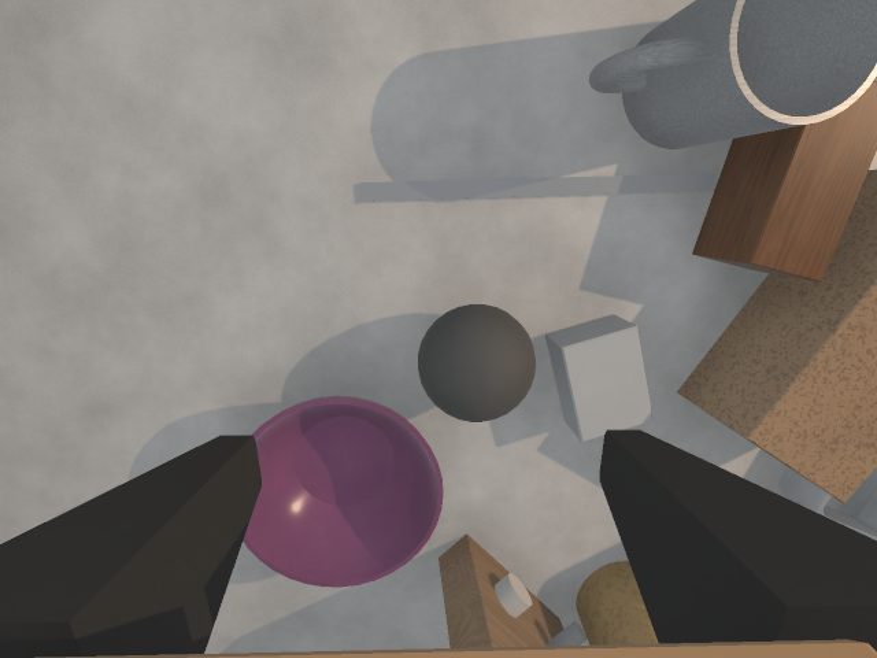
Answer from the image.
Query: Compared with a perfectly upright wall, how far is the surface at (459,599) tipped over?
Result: 0°.
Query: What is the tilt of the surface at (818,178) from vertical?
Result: 90°.
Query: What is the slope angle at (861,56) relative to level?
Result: 90°.
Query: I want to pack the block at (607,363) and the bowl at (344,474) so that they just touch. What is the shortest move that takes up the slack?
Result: 3.4 inches.
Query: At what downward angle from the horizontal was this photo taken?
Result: 75°.
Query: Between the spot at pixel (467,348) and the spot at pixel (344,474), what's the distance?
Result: 5.4 inches.
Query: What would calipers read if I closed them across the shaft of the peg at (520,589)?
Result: 0.9 inches.
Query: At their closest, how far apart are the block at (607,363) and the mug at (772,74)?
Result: 4.1 inches.
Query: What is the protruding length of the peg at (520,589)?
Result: 0.5 inches.
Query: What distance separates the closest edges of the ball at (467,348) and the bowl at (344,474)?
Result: 0.7 inches.
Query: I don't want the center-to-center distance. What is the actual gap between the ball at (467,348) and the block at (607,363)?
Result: 0.7 inches.
